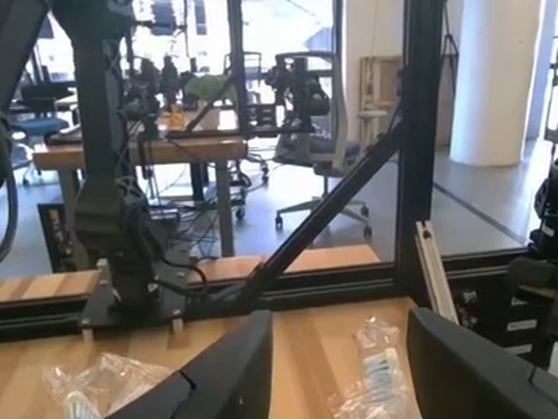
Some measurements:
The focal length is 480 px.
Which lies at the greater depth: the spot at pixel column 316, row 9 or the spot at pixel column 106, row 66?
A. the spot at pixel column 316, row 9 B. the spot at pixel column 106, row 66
A
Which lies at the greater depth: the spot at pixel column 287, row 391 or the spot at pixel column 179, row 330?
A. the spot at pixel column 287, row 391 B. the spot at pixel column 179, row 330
B
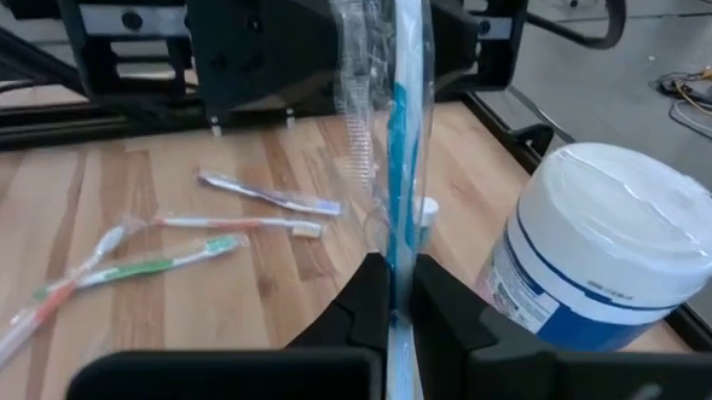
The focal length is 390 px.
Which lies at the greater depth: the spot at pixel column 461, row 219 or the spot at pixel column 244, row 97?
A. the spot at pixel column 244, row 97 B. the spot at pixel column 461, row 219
B
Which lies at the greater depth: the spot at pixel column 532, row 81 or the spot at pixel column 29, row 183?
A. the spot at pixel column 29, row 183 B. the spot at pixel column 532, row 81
B
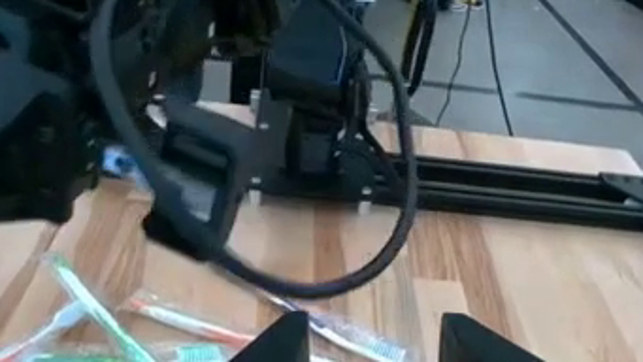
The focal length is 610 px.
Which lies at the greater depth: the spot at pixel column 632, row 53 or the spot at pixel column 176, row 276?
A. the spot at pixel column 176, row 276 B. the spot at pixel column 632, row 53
B
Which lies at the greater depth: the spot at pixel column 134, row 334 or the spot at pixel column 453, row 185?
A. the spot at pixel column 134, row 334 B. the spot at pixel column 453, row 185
B
